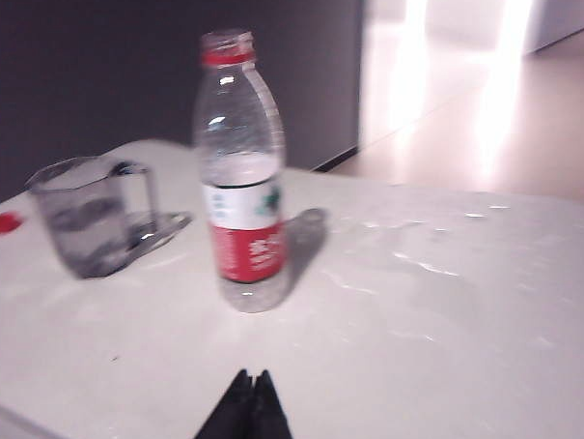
How much further from the camera does the point at (331,147) appear to be than the point at (66,262)?
Answer: 219.7 centimetres
Point to the mug, then give the depth in cm.
Answer: (87,218), 41.4 centimetres
How much farther off is the point at (151,84) than the point at (326,434)?
Answer: 121.7 centimetres
